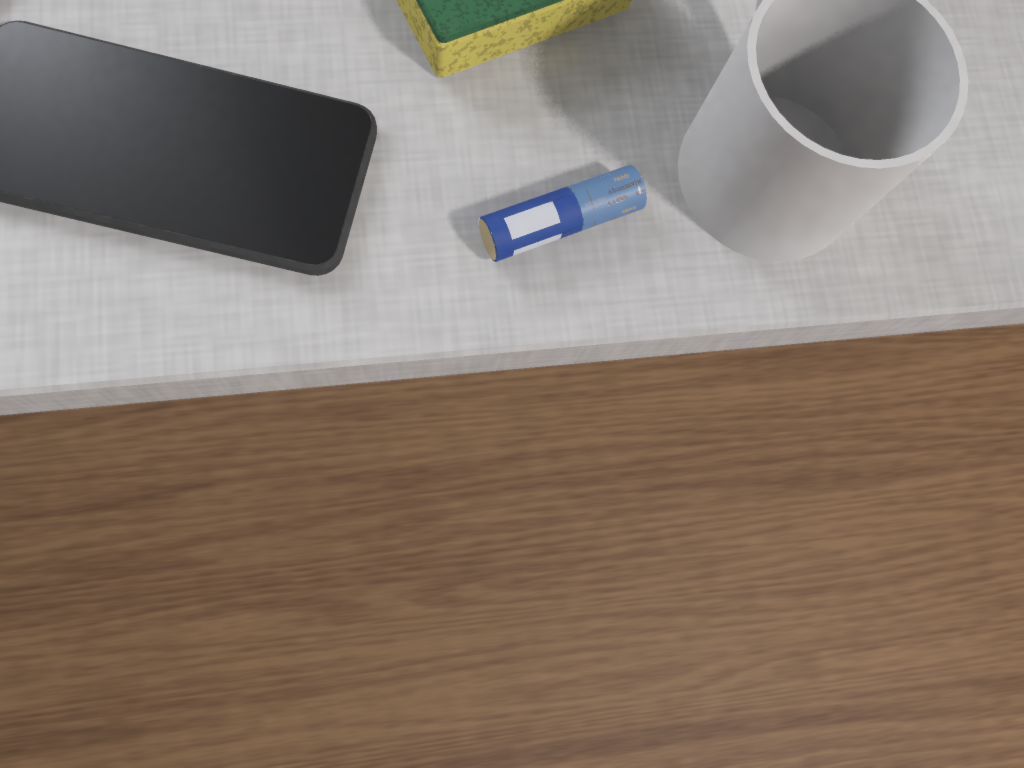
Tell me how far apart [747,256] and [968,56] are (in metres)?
0.150

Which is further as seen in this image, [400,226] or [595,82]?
[595,82]

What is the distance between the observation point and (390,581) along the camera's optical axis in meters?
1.203

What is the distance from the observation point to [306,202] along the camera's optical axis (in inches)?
13.47

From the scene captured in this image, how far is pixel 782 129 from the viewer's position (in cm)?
29.2

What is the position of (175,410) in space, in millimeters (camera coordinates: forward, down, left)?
(1228, 36, 461)

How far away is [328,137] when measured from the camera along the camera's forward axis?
0.350 m

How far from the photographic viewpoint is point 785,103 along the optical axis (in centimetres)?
38.2

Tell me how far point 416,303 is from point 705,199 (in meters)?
0.121

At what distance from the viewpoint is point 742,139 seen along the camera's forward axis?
31.2 centimetres

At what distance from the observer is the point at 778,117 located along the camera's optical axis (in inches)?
11.49

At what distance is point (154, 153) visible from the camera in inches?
13.39

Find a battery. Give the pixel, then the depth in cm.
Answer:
[562, 212], 34.2 cm

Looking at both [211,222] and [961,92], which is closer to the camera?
[961,92]

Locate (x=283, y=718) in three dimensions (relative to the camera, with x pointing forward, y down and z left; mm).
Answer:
(1145, 428, 292)

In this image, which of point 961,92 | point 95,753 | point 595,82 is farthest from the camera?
point 95,753

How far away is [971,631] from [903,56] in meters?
1.174

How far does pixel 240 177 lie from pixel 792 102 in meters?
0.231
